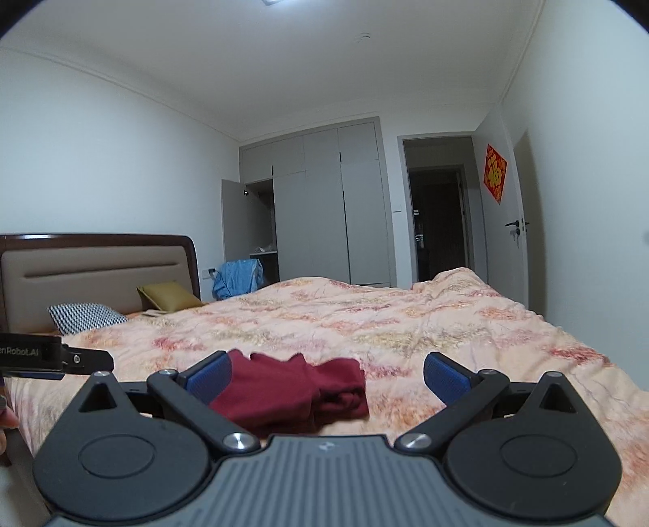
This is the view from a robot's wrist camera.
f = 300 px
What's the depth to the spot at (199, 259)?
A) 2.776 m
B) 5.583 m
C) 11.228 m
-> A
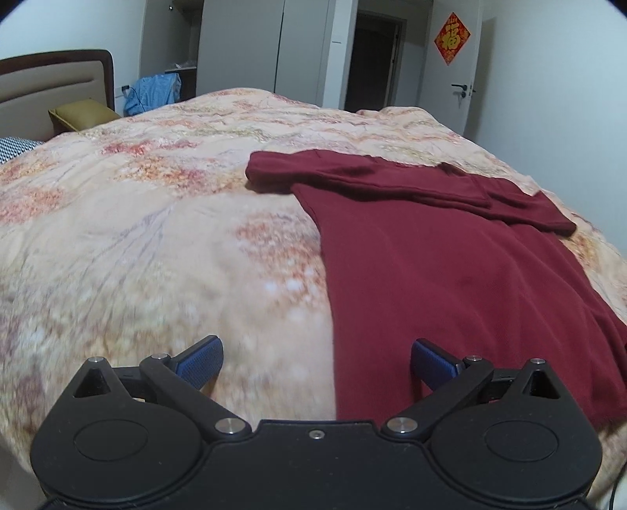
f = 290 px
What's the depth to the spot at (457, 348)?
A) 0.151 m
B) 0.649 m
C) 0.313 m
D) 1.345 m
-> A
